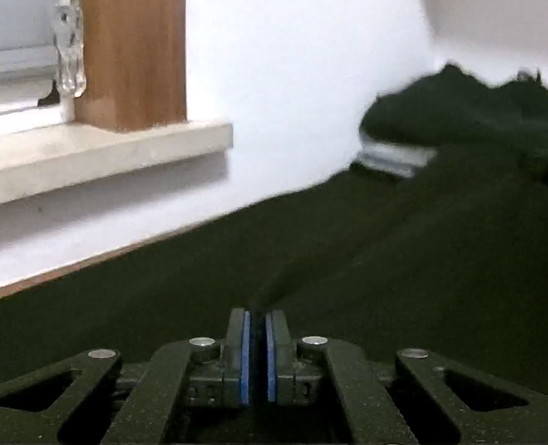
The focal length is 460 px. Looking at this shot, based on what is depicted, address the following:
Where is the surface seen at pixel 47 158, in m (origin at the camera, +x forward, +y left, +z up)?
(0.320, 0.172, 0.048)

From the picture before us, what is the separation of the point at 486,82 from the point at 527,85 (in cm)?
11.0

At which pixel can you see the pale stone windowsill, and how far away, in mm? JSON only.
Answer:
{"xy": [2, 157], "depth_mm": 321}

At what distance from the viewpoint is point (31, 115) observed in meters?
0.420

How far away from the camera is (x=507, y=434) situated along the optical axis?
6.2cm

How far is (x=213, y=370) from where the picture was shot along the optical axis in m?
0.099

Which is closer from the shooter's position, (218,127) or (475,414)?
(475,414)

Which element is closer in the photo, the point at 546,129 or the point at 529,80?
the point at 546,129

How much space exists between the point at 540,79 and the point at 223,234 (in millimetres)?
649

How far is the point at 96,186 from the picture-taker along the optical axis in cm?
39.9

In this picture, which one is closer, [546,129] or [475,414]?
[475,414]

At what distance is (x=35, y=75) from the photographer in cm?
39.6

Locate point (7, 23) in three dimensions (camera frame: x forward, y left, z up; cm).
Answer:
(35.3, 24.9, 18.6)

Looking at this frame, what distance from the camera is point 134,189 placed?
16.95 inches

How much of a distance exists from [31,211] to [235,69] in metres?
0.263

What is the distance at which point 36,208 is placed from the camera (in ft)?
1.180

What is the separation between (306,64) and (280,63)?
1.90 inches

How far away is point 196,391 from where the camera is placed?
3.66 inches
